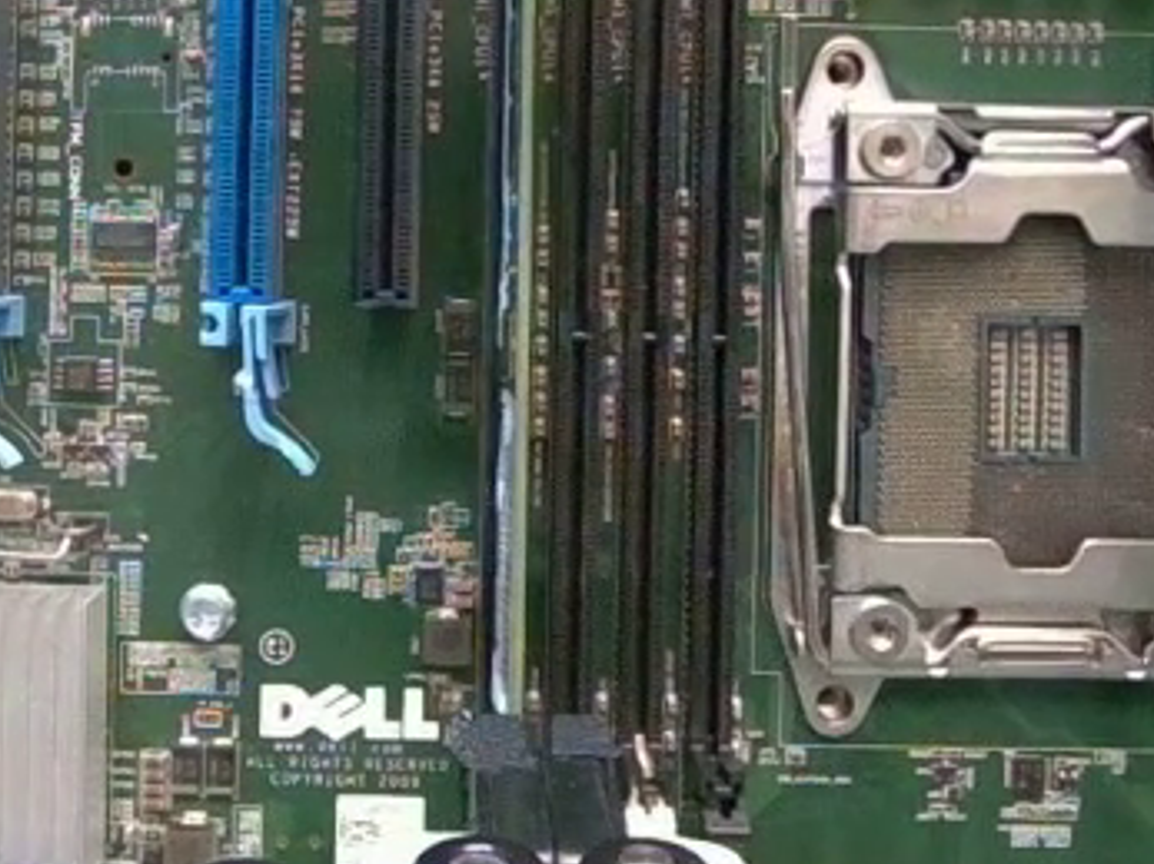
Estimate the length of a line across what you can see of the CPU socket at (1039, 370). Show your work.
Physical span ~ 8.3 cm
Edge pixels: (1039, 111), (1039, 676)
Apparent span = 676 - 111 = 565 px
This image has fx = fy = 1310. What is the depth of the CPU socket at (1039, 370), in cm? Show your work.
Depth = focal length * physical span / apparent span = 1310 * 8.3 / 565 = 19.2 cm
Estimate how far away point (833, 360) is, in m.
0.19
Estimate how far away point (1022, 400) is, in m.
0.19
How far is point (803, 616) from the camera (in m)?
0.19
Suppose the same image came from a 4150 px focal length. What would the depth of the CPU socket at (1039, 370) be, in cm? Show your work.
Depth = focal length * physical span / apparent span = 4150 * 8.3 / 565 = 61.0 cm
